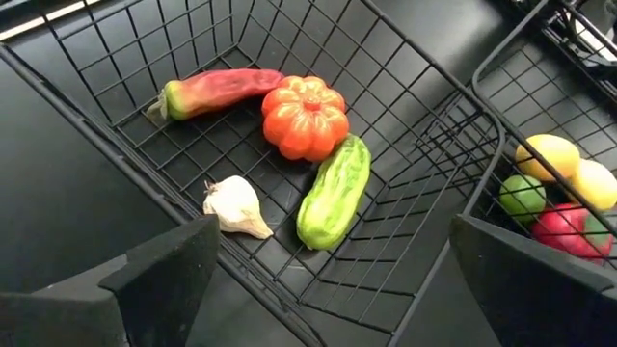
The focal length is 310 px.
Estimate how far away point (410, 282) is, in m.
0.312
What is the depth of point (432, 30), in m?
0.463
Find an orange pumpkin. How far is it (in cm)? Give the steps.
Pixel: (304, 117)
Endpoints: (272, 89), (334, 146)
Size in pixels = √((334 - 272)² + (146 - 89)²) = 84 px
True size ≈ 7.4 cm
Depth = focal length · true size / size in pixels = 310 · 7.4 / 84 = 27.3 cm
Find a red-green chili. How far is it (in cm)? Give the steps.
Pixel: (217, 87)
Endpoints: (150, 107), (280, 73)
Size in pixels = √((280 - 150)² + (107 - 73)²) = 134 px
True size ≈ 12.5 cm
Depth = focal length · true size / size in pixels = 310 · 12.5 / 134 = 28.9 cm
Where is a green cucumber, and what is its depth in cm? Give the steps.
Pixel: (334, 193)
Endpoints: (310, 249), (360, 138)
Size in pixels = √((360 - 310)² + (249 - 138)²) = 122 px
True size ≈ 11.3 cm
Depth = focal length · true size / size in pixels = 310 · 11.3 / 122 = 28.7 cm
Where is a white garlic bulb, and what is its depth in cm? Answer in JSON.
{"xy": [234, 204], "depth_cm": 24.5}
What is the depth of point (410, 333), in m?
0.295
